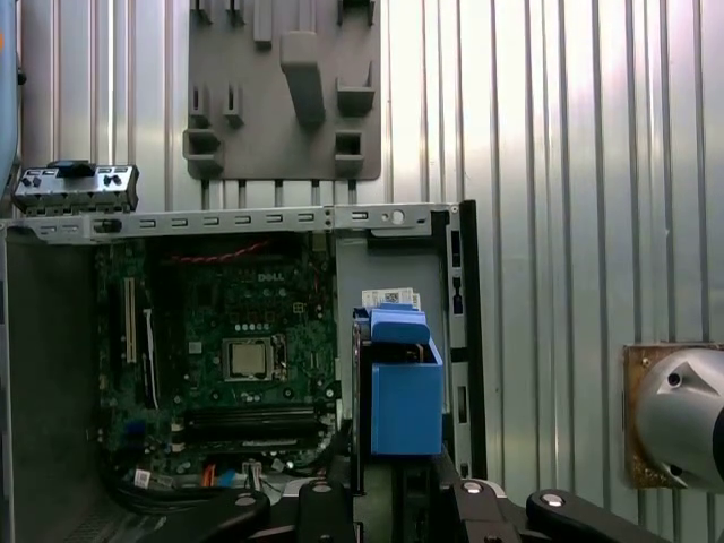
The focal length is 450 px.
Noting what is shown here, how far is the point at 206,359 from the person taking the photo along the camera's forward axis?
461mm

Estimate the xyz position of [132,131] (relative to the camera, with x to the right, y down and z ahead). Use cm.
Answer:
(-24.7, -15.6, 47.7)

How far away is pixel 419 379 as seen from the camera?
4.83 inches

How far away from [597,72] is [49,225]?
55.6 centimetres

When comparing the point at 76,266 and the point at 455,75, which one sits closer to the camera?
the point at 76,266

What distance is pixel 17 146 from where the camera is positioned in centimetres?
44.2

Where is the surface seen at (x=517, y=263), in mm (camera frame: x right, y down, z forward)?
(171, -16, 494)

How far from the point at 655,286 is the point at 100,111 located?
2.102 feet

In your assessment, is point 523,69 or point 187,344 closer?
point 187,344

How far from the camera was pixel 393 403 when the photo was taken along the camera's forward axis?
123mm

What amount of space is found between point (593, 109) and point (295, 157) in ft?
1.109

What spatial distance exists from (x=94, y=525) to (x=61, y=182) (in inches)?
12.02

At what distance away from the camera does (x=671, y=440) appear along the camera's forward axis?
0.442m

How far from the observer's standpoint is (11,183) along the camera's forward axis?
0.455 metres

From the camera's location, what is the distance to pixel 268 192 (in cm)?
48.1

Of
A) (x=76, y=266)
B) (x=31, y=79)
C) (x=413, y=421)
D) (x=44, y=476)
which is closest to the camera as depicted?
(x=413, y=421)

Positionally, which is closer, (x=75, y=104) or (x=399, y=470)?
(x=399, y=470)

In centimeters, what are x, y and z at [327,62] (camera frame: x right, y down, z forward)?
(-3.8, -23.1, 48.0)

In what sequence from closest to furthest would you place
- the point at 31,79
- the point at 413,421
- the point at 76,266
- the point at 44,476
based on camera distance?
1. the point at 413,421
2. the point at 44,476
3. the point at 76,266
4. the point at 31,79

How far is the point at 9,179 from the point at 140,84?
16.4cm

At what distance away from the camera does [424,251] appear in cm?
33.0

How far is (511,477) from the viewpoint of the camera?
49.1 cm

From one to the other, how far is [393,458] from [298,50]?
31.7 centimetres
